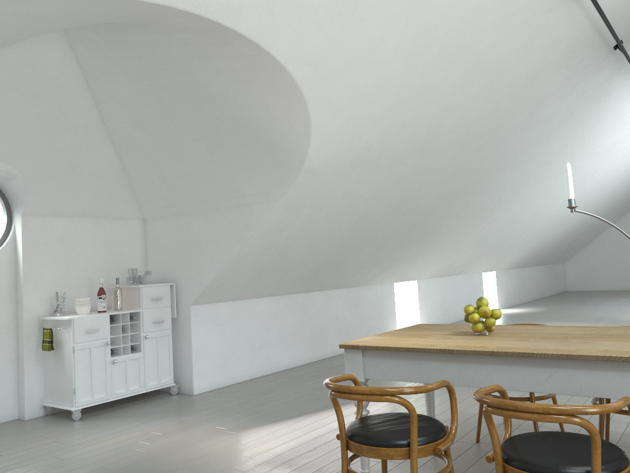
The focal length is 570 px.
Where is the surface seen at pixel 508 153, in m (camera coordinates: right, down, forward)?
(2.57, -1.10, 7.58)

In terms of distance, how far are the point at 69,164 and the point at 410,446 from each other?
416cm

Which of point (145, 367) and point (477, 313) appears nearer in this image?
point (477, 313)

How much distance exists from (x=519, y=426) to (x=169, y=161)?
373cm

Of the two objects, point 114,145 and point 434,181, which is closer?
point 114,145

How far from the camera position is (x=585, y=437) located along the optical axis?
2.33 meters

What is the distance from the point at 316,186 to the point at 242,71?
1642 millimetres

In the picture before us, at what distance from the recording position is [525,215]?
10.8m

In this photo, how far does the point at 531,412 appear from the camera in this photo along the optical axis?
1973 millimetres

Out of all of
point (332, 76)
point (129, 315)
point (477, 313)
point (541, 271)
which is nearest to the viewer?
point (477, 313)

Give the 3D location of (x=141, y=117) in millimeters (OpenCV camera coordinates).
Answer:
(-1502, -1028, 4916)

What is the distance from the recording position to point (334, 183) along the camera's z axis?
555 centimetres

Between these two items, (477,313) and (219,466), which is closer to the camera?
(477,313)

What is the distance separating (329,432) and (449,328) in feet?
4.38

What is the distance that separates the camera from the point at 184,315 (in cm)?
600

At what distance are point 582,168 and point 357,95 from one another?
733cm

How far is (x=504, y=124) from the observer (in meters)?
6.71

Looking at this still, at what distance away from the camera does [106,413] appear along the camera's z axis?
529cm

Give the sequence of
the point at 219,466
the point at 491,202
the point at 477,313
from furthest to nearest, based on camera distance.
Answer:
the point at 491,202 → the point at 219,466 → the point at 477,313

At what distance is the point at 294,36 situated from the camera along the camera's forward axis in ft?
11.9

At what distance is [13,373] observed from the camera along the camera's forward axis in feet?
17.3

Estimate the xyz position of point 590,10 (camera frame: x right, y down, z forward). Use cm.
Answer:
(271, -223, 560)

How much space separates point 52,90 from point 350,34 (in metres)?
2.47
